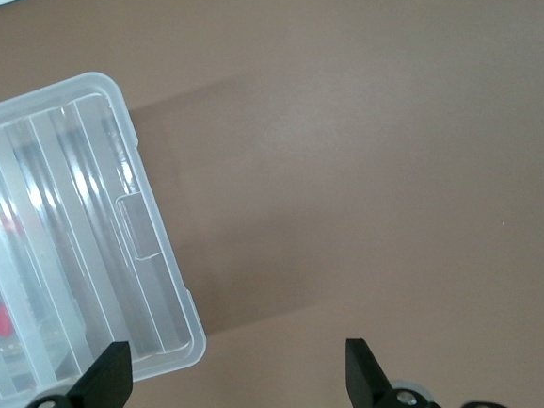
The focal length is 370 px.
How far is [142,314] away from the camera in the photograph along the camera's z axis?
587mm

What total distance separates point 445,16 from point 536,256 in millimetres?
439

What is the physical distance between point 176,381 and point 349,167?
0.504 metres

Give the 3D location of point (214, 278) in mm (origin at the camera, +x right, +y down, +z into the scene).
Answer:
(-104, 133, 648)

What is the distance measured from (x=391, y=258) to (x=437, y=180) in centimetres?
15.6

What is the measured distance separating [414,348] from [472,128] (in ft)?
1.308

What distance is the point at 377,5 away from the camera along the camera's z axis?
1.976 feet

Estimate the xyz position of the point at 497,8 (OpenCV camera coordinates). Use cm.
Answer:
(36.5, -31.6, 60.3)

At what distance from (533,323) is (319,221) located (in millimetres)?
428

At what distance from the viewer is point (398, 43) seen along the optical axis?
608 millimetres

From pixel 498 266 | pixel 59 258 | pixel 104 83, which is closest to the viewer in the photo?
pixel 104 83

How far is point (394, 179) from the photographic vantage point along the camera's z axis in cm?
63.0

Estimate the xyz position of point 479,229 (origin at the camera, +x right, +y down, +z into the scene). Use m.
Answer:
(0.361, 0.044, 0.638)

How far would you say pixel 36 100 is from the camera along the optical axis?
45.1 centimetres

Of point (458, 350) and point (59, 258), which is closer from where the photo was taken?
point (59, 258)

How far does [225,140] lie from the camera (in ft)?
2.047

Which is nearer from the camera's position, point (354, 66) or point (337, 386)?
point (354, 66)

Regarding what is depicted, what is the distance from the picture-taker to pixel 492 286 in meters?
0.648

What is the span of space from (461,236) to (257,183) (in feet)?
1.209

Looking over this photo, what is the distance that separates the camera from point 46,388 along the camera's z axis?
57.0cm

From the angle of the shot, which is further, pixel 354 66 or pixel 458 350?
pixel 458 350

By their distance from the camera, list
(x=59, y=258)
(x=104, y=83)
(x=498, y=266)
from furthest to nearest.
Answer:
1. (x=498, y=266)
2. (x=59, y=258)
3. (x=104, y=83)

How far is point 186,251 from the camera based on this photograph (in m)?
0.643
